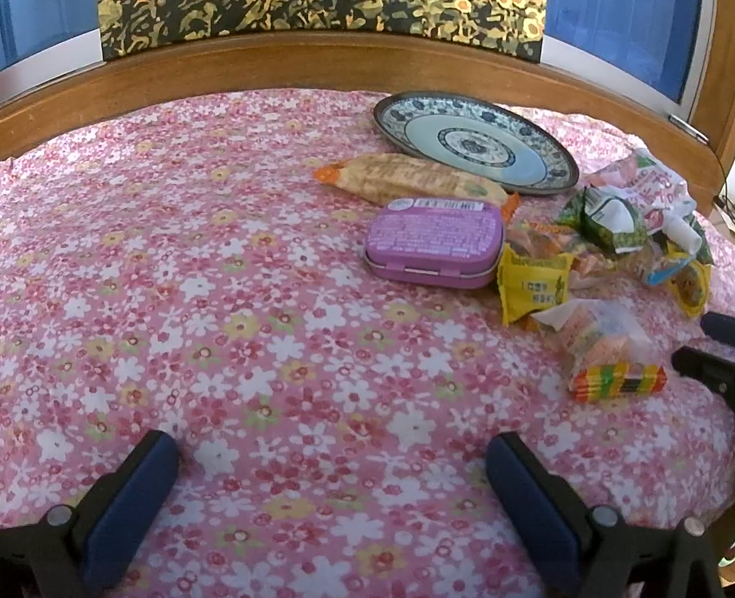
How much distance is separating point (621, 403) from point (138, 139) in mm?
359

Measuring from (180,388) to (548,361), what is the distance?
136mm

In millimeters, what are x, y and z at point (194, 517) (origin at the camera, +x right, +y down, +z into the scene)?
(-46, 58, 79)

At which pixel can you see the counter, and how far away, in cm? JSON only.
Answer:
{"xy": [165, 293], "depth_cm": 13.7}

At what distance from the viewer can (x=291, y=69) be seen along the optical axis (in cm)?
28.7

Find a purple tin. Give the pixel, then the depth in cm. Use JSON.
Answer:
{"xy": [435, 242], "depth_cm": 14.7}

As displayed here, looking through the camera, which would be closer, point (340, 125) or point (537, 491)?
point (537, 491)

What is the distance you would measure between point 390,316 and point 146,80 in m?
0.311

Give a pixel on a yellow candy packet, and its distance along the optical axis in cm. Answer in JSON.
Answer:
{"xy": [531, 287], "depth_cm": 13.8}

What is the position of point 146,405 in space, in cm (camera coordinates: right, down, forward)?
(-7.2, 3.4, 10.2)

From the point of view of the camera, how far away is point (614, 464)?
0.299 feet

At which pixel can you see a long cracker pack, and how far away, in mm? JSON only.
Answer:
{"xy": [410, 178], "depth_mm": 183}

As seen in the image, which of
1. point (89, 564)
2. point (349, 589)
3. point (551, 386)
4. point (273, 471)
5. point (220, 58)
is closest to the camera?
point (89, 564)

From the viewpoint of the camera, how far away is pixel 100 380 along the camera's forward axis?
105 mm

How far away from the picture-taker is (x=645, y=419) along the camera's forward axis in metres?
0.105

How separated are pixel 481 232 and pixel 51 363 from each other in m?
0.182

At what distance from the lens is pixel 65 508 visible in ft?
0.166

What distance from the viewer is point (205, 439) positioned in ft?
0.320

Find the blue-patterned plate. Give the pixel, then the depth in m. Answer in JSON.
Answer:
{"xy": [474, 139], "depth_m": 0.297}

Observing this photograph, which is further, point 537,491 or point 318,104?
point 318,104

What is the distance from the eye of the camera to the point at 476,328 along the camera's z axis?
142mm

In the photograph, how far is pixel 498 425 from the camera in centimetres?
11.1
